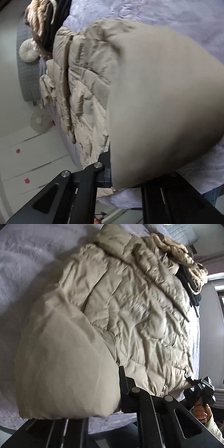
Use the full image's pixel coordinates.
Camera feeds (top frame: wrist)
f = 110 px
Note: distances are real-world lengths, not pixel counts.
The segment joining the spot at column 38, row 104 and the spot at column 31, row 144 has a length of 2.6 ft.
A straight line from the spot at column 110, row 181 to the spot at column 42, row 107 would be 5.8 ft long.
The spot at column 49, row 135 has a depth from the camera of 6.3 ft.
